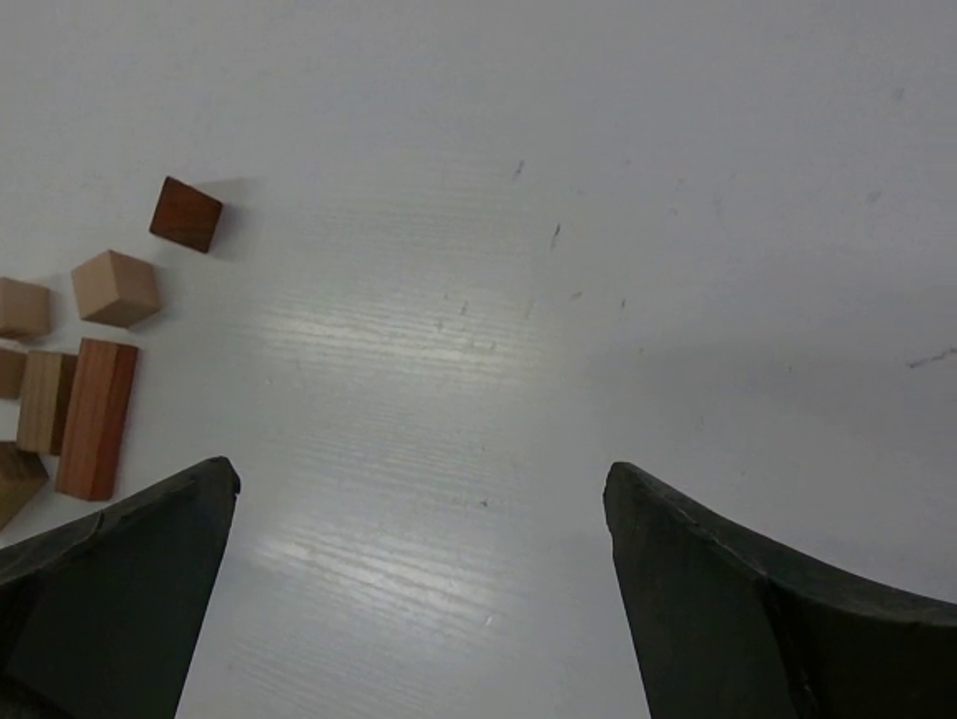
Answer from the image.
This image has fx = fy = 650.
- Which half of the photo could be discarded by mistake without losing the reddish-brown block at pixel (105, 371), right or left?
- Right.
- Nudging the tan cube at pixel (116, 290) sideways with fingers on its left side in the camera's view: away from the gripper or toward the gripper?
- Toward the gripper.
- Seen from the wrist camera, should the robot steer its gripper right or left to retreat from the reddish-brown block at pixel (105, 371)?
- Right.
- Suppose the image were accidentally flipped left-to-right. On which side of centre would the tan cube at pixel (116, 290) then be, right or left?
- Right.
